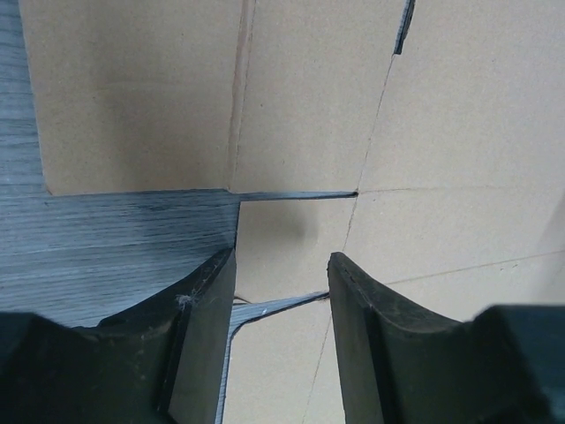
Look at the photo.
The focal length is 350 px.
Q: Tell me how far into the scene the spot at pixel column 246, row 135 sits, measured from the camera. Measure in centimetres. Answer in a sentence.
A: The estimated depth of the spot at pixel column 246, row 135 from the camera is 12.9cm.
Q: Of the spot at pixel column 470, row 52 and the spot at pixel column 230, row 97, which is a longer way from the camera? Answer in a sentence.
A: Comparing the spot at pixel column 470, row 52 with the spot at pixel column 230, row 97, the object at greater depth is the spot at pixel column 470, row 52.
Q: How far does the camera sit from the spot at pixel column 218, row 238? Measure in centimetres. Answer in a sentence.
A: The estimated depth of the spot at pixel column 218, row 238 from the camera is 14.4cm.
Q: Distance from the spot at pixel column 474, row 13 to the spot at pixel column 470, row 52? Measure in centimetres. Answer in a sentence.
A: A string stretched from the spot at pixel column 470, row 52 to the spot at pixel column 474, row 13 would measure 1.5cm.
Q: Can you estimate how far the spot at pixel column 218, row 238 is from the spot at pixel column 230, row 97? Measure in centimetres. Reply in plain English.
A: Straight-line distance, the spot at pixel column 230, row 97 to the spot at pixel column 218, row 238: 5.7cm.
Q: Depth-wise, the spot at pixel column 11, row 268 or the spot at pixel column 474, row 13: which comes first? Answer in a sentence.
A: Comparing the spot at pixel column 11, row 268 with the spot at pixel column 474, row 13, the nearer to the camera is the spot at pixel column 11, row 268.
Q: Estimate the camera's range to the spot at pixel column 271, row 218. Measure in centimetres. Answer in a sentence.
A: The range from the camera to the spot at pixel column 271, row 218 is 14.9cm.
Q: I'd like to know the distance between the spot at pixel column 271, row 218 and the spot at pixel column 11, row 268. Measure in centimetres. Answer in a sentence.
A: A string stretched from the spot at pixel column 271, row 218 to the spot at pixel column 11, row 268 would measure 9.5cm.
